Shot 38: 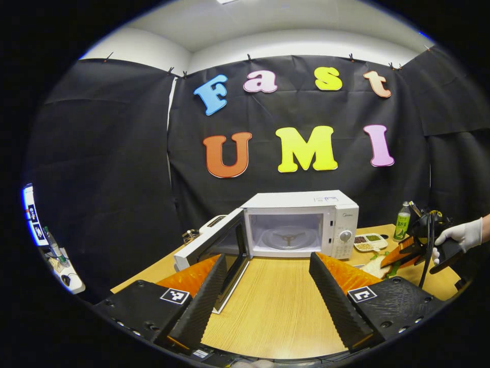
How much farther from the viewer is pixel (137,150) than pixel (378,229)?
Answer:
20.1 cm
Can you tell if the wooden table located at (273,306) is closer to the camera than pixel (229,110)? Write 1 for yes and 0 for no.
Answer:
1
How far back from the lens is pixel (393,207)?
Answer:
67.7 cm
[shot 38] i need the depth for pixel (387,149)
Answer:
66.5 cm
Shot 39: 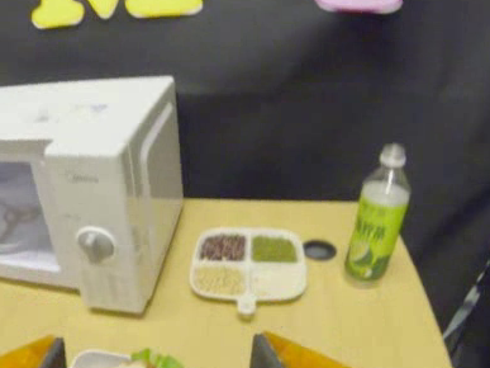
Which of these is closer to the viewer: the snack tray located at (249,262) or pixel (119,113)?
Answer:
Pixel (119,113)
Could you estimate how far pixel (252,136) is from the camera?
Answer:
80.1 cm
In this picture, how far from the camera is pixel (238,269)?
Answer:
52.7 cm
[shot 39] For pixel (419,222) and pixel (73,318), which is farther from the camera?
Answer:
Pixel (419,222)
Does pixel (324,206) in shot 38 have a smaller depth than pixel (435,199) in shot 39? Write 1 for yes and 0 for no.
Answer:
1
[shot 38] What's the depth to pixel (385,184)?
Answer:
69.5 cm
